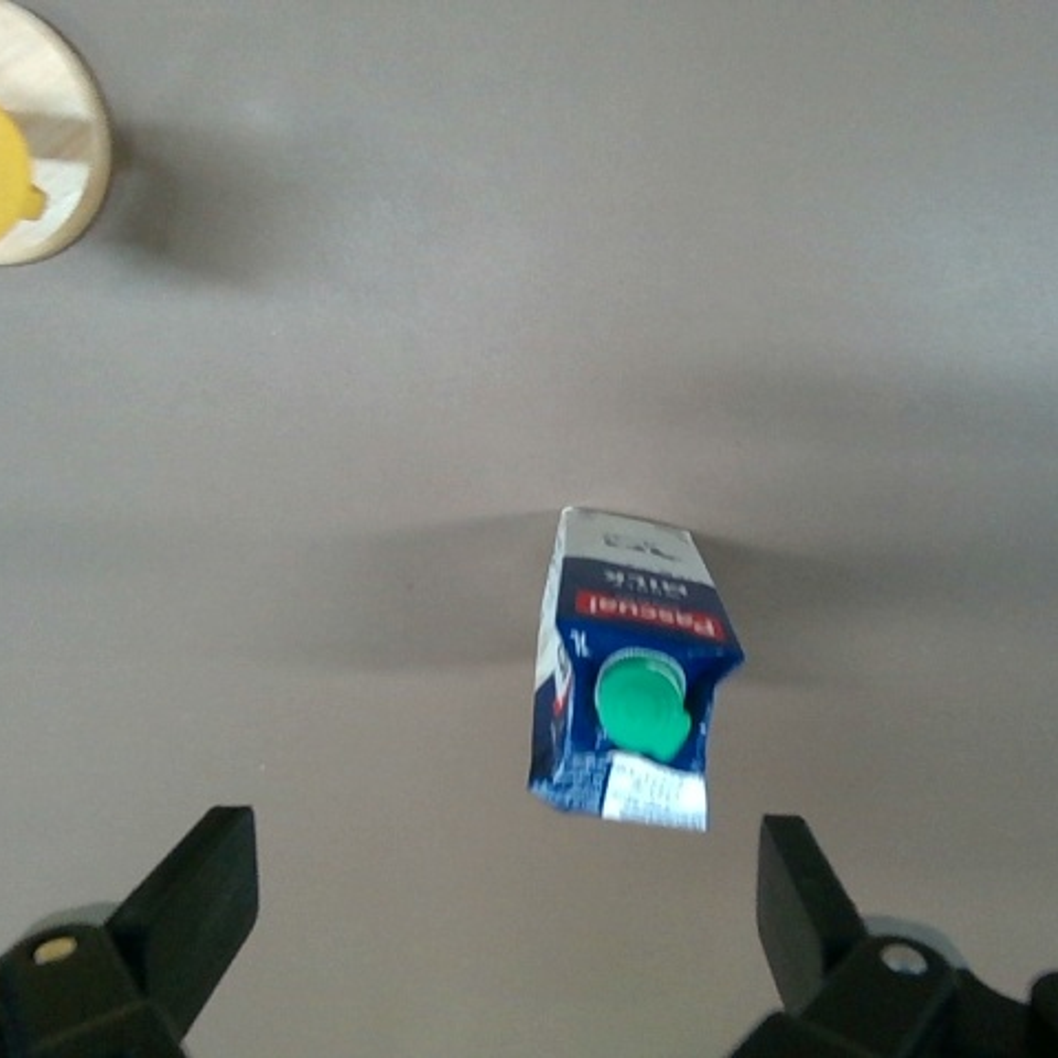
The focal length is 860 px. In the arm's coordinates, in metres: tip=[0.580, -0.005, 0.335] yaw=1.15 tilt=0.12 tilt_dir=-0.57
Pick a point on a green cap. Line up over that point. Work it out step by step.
Green cap: pixel (640, 684)
Going straight down, the gripper lands at: (555, 522)
Gap right in the picture ≈ 0.035 m
Gap up in the picture ≈ -0.019 m
Picture right, in the arm's axes = (cos(yaw), sin(yaw)) = (cos(1.15), sin(1.15)) = (0.408, 0.913)
Picture up, in the arm's axes = (-sin(yaw), cos(yaw)) = (-0.913, 0.408)
Move = gap right × picture right + gap up × picture up = 0.035 × (0.408, 0.913) + (-0.019) × (-0.913, 0.408) = (0.032, 0.024) m
New position = tip + move = (0.580, -0.005) + (0.032, 0.024) = (0.612, 0.019) m
Length of the move = √(0.032² + 0.024²) = 0.040 m
Already lined up (within 0.02 m)? 0.040 ≥ 0.02, so no
